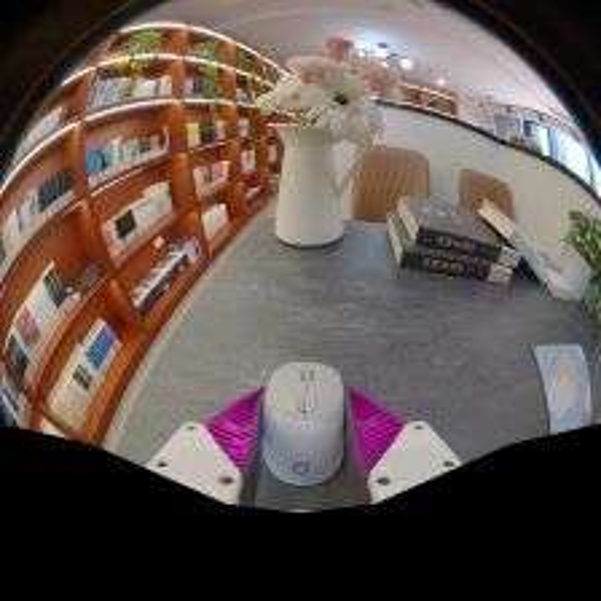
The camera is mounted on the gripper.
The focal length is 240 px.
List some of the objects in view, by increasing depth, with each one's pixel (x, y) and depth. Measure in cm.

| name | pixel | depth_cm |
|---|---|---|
| black hardcover book | [427, 221] | 32.1 |
| black hardcover book | [409, 253] | 32.2 |
| white pitcher vase | [309, 191] | 34.1 |
| black hardcover book | [124, 224] | 98.9 |
| wooden chair | [387, 175] | 102.3 |
| black hardcover book | [205, 130] | 144.8 |

